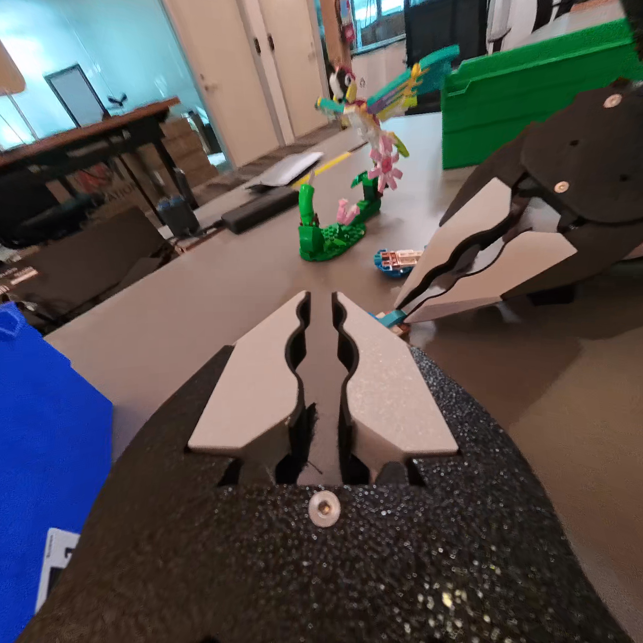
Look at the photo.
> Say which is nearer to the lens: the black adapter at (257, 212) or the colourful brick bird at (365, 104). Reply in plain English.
Looking at the black adapter at (257, 212) and the colourful brick bird at (365, 104), what sits nearer the lens is the colourful brick bird.
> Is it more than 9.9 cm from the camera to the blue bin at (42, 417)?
Yes.
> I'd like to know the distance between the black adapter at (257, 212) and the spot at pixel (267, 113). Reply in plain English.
The actual distance between the black adapter at (257, 212) and the spot at pixel (267, 113) is close to 456.9 cm.
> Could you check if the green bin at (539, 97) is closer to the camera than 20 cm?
No.
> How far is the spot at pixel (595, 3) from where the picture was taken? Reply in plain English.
The spot at pixel (595, 3) sits 167.4 cm from the camera.
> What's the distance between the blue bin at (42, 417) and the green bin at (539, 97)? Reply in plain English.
The distance from the blue bin at (42, 417) to the green bin at (539, 97) is 55.7 cm.
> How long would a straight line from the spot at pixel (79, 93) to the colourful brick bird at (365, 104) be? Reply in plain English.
The estimated distance from the colourful brick bird at (365, 104) to the spot at pixel (79, 93) is 239.1 cm.
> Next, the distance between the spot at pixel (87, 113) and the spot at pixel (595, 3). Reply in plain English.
Measured in 3D, the distance from the spot at pixel (87, 113) to the spot at pixel (595, 3) is 326.4 cm.
